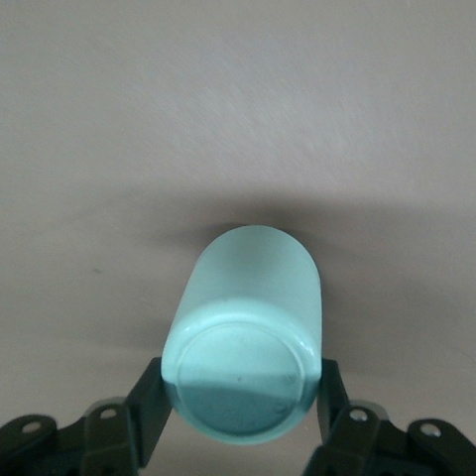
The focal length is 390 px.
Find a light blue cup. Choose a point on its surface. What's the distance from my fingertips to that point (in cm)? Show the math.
Where the fingertips would meet: at (247, 379), depth: about 16.4 cm
Light blue cup: at (242, 354), depth: about 12.6 cm
Forward = object depth - fingertip depth = 12.6 - 16.4 = -3.8 cm
Right of the fingertips: about 0.1 cm
Down from the fingertips: about -2.2 cm
Straight-line distance = sqrt(forward^2 + right^2 + down^2) = sqrt((-3.8)^2 + 0.1^2 + (-2.2)^2) = 4.4 cm
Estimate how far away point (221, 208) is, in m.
0.212
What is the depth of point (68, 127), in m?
0.206
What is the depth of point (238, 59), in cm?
19.8
